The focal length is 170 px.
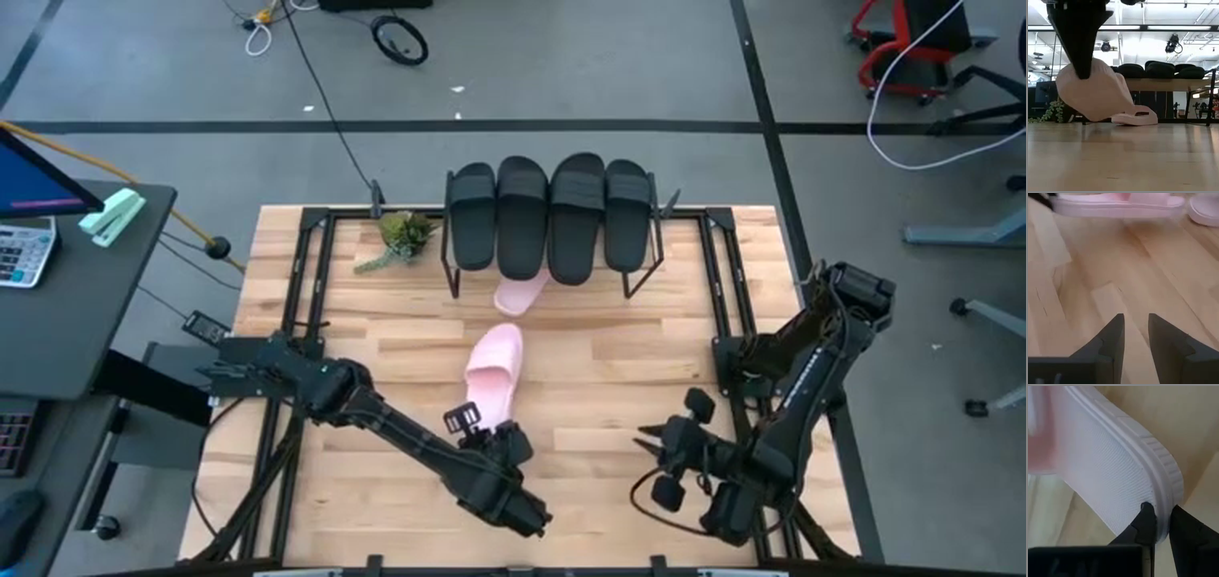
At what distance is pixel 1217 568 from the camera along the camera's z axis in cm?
4.2

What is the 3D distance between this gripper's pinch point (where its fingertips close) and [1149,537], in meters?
0.046

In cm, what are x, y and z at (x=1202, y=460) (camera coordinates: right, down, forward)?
(7.9, -2.1, 16.4)

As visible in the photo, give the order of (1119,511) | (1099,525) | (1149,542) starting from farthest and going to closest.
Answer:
(1099,525)
(1119,511)
(1149,542)

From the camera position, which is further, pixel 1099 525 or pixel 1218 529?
pixel 1099 525

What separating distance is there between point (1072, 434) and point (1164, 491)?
4.60 inches

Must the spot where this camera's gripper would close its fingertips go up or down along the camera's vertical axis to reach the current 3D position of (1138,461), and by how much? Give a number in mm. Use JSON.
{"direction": "up", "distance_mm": 31}

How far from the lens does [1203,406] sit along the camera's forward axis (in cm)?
15.7

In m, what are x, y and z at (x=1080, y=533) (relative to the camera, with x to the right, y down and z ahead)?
(-0.061, 0.075, 0.259)

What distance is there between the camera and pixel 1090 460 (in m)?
0.155

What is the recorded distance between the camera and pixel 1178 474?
0.100 m

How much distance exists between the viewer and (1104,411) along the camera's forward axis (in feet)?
0.382

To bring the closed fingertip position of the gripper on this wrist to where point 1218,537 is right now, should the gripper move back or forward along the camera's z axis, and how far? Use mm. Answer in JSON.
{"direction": "back", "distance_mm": 47}

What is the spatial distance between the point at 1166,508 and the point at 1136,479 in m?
0.029

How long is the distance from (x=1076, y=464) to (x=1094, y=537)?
0.121 metres

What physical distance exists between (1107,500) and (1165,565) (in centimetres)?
11.7

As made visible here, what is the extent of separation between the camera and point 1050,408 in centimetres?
18.5

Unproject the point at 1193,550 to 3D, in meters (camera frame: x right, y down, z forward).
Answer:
(0.025, 0.025, 0.058)

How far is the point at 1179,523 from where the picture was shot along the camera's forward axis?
0.074m

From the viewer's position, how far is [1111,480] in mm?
136

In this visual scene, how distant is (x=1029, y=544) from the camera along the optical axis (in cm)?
32.5

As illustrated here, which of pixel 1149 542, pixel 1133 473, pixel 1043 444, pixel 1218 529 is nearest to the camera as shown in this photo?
pixel 1149 542

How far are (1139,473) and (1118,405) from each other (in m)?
0.131

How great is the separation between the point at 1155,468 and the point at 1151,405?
121 millimetres

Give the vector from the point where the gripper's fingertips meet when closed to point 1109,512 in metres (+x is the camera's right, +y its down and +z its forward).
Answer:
(-0.035, 0.006, 0.040)

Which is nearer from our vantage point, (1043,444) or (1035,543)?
(1043,444)

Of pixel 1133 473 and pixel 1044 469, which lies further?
pixel 1044 469
